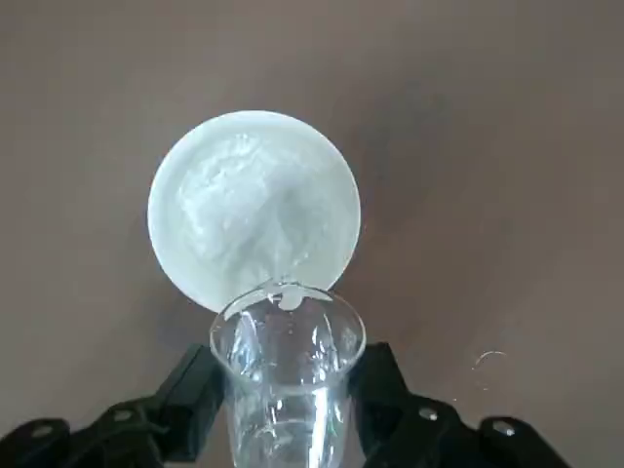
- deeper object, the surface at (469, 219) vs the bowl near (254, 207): surface at (469, 219)
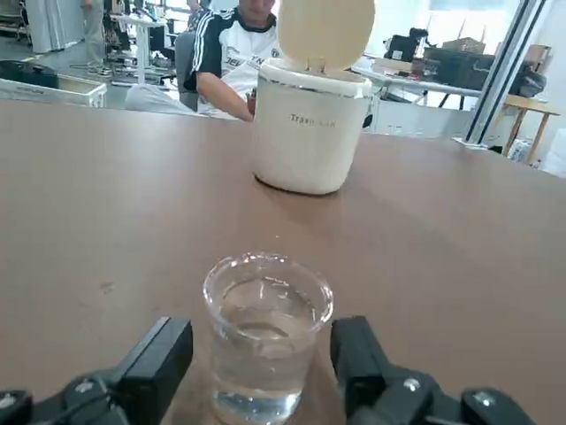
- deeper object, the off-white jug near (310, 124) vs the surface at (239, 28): surface at (239, 28)
